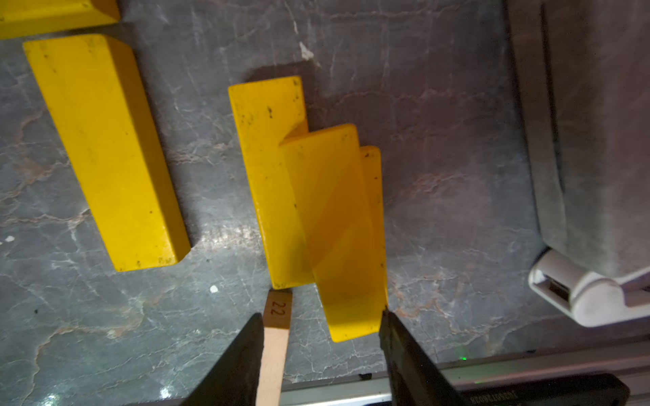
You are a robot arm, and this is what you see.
<question>Specify the displacement of the fingertips to the yellow building block near (71,14), resolved along the gripper's left-right, up-down and forward-back axes. In cm, please.</question>
<answer>The move is 9.1 centimetres left, 10.6 centimetres up and 3.7 centimetres forward.</answer>
<question>How far is the outer yellow plank near (84,68) displaced sideways from the gripper fingers (cm)?</question>
<answer>For the outer yellow plank near (84,68): 9.1 centimetres left.</answer>
<question>What's the distance from my viewpoint to the outer yellow plank near (84,68) (cm)?</question>
<answer>It's roughly 8.7 centimetres from the lens.</answer>
